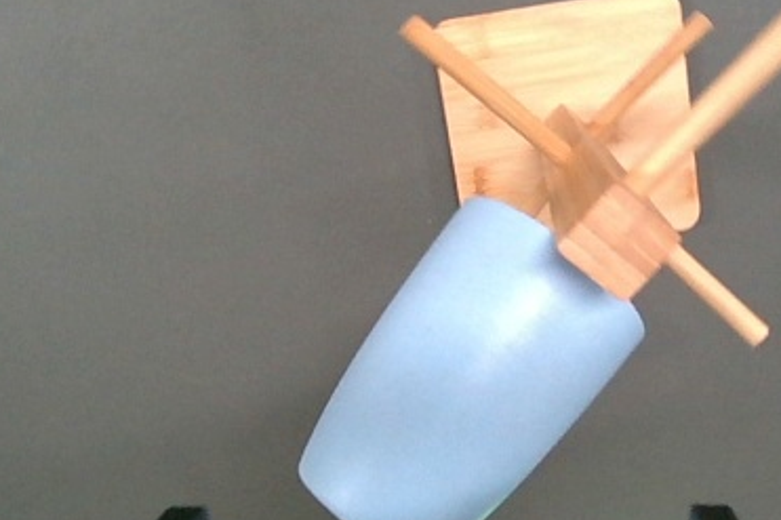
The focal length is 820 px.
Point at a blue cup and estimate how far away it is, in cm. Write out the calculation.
Location: (497, 340)
Edges: (378, 321), (543, 455)
Size in pixels = sqrt((543 - 378)**2 + (455 - 321)**2) = 213 px
True size ~ 6.7 cm
Distance from the camera = focal length * true size / size in pixels = 820 * 6.7 / 213 = 25.8 cm
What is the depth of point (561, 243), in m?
0.223
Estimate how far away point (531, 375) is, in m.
0.241
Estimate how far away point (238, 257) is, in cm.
57.8
